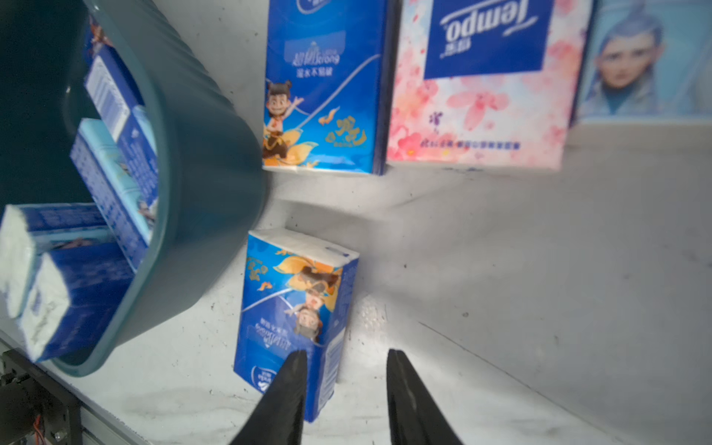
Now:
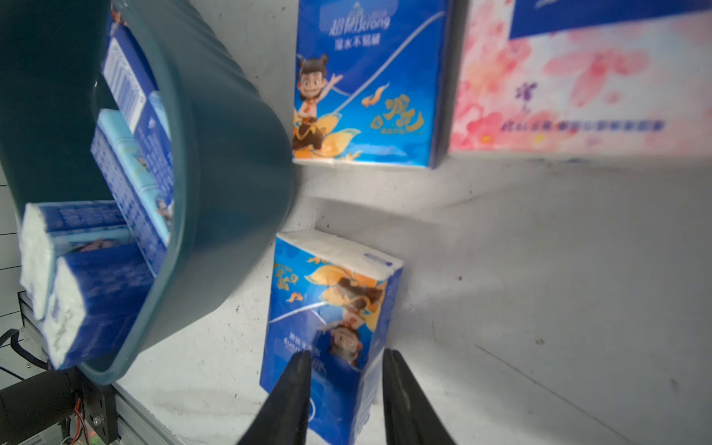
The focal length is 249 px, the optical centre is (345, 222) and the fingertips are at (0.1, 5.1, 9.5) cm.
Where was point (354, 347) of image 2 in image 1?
[316, 325]
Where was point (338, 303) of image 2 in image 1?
[301, 288]
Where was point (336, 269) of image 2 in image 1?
[300, 259]
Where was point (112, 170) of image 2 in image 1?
[93, 174]
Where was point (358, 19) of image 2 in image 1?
[314, 54]
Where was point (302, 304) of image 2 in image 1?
[271, 292]
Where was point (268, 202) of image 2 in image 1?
[242, 203]
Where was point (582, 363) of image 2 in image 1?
[496, 329]
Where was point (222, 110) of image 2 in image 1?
[200, 123]
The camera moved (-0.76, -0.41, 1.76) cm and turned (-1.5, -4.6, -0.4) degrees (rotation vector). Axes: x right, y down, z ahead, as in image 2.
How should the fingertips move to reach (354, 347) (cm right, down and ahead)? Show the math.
Same point in image 1: (316, 325)
Lens distortion: small
With the camera's turn undone = (316, 325) rotated by (1.5, 4.6, 0.4) degrees = (336, 317)
Shift in y = 317 − 347 = -30 px
Pixels from centre = 317 − 222 = 95 px
Depth = (focal length × move down − pixels from centre × move ahead) ÷ shift = (249 × (-0.41) − 95 × 1.76) ÷ (-30) = (-102.09 − 167.2) ÷ (-30) = -269.29 ÷ (-30) = 9.0 cm
Right of the camera ≈ 0.3 cm
Down from the camera ≈ 4.2 cm
From the fingertips = (right, down, depth) − fingertips = (0.3, 4.2, 9.0) − (0.1, 5.1, 9.5) = (0.2, -0.9, -0.5) cm
Would the fingertips close on that exact spot? maybe
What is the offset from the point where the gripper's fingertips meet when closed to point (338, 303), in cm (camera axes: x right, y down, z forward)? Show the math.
Same point in image 1: (301, 288)
Lens distortion: small
With the camera's turn undone = (301, 288) rotated by (1.5, 4.6, 0.4) degrees = (321, 280)
Shift in y = 280 − 303 = -23 px
Pixels from centre = 280 − 222 = 58 px
Depth = (focal length × move down − pixels from centre × move ahead) ÷ shift = (249 × (-0.41) − 58 × 1.76) ÷ (-23) = (-102.09 − 102.08) ÷ (-23) = -204.17 ÷ (-23) = 8.9 cm
Right of the camera ≈ -0.3 cm
Down from the camera ≈ 2.7 cm
From the fingertips = (right, down, depth) − fingertips = (-0.3, 2.7, 8.9) − (0.1, 5.1, 9.5) = (-0.4, -2.4, -0.6) cm
Would the fingertips close on that exact spot? no
